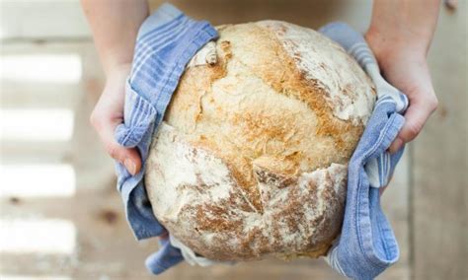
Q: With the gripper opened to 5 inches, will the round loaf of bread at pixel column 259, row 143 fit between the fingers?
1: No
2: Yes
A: 1
